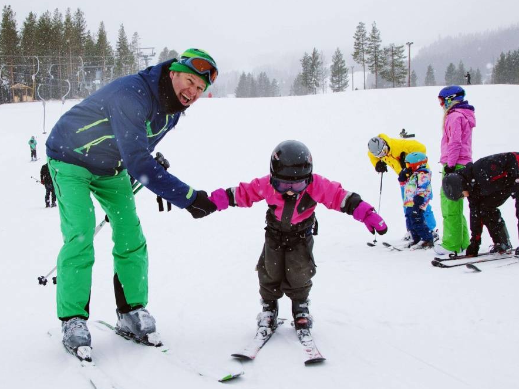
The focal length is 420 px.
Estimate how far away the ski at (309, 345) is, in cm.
293.0
